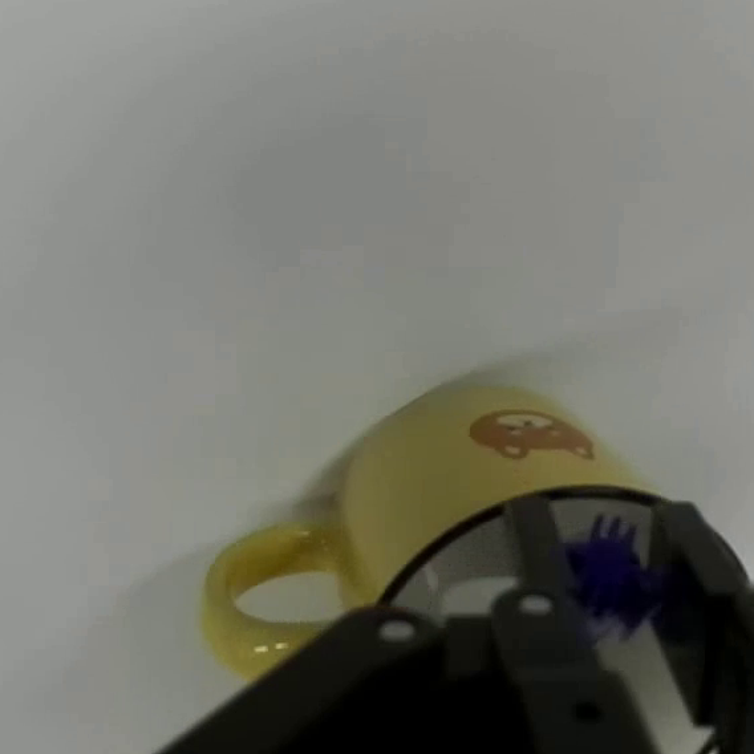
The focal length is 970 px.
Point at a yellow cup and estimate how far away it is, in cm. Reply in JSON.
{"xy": [477, 445], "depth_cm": 23.6}
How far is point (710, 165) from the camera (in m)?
0.27
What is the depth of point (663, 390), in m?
0.29
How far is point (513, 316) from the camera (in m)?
0.27
